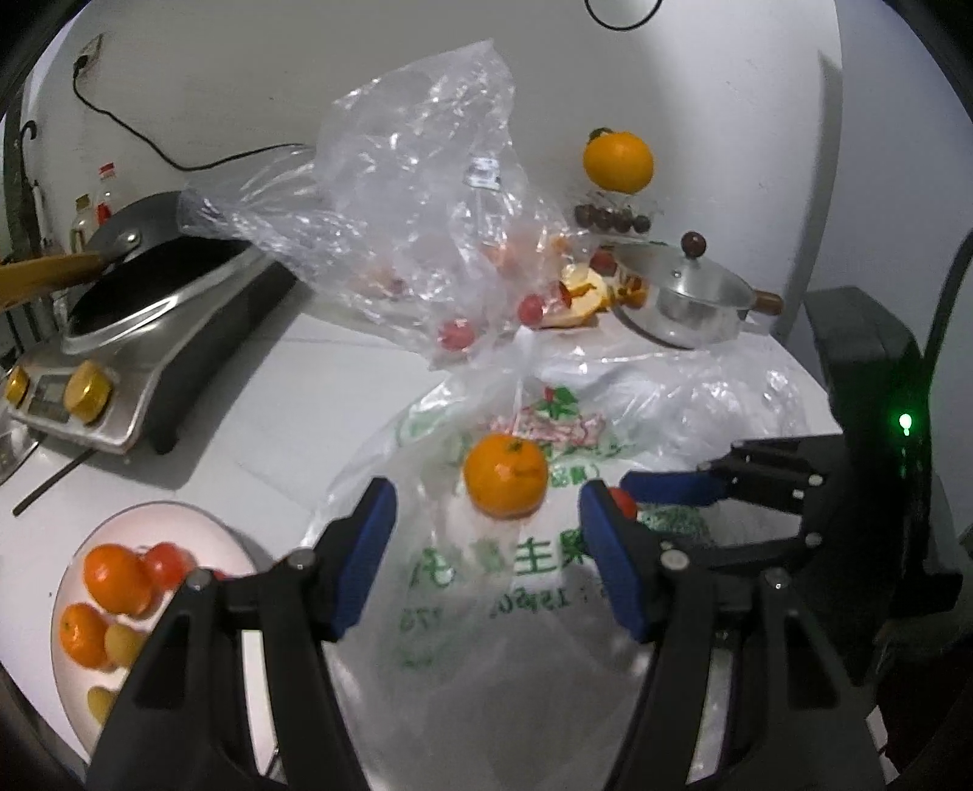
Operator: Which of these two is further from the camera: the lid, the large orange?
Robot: the large orange
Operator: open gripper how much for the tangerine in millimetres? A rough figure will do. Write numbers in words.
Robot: forty-four millimetres
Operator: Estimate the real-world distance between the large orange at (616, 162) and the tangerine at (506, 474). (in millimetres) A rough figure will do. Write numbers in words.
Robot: four hundred twenty-two millimetres
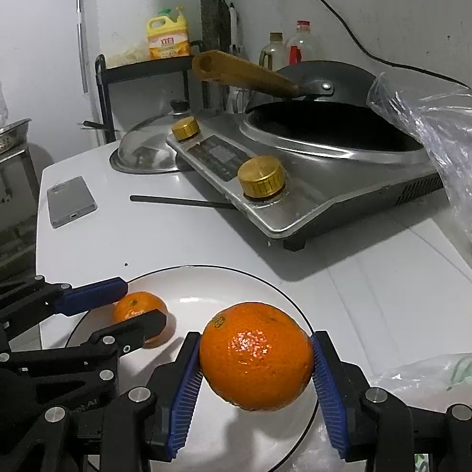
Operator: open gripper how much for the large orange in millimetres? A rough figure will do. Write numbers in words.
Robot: forty-two millimetres
